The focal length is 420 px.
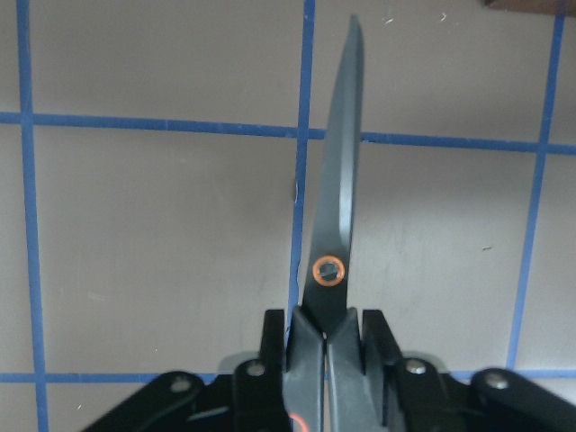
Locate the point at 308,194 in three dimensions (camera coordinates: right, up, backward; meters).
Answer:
(0.016, 0.019, -0.396)

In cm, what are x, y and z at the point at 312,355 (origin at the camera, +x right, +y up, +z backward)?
(0.7, -4.9, -14.6)

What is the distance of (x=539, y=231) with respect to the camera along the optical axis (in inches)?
16.70

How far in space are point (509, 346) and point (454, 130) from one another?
9.18 inches

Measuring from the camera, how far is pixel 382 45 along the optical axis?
386 millimetres

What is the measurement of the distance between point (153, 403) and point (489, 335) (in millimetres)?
417

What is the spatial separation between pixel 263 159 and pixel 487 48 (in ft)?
0.783

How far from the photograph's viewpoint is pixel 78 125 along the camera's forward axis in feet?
1.209

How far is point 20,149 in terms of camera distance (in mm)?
367

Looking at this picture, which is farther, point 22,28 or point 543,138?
point 543,138

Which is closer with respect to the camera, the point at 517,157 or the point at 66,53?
the point at 66,53

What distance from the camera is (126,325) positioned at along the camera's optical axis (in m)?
0.394

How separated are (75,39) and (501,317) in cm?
48.6

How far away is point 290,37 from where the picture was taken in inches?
14.84

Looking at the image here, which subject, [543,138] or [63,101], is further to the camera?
[543,138]

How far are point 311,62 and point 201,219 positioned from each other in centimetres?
17.7

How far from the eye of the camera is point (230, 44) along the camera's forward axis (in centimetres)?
37.2

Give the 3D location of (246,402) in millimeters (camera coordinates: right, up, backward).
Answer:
(-11, -43, -96)

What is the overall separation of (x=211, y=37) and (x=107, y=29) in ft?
0.294

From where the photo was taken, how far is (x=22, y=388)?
0.392 meters

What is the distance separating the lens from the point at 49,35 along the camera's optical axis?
1.171 feet
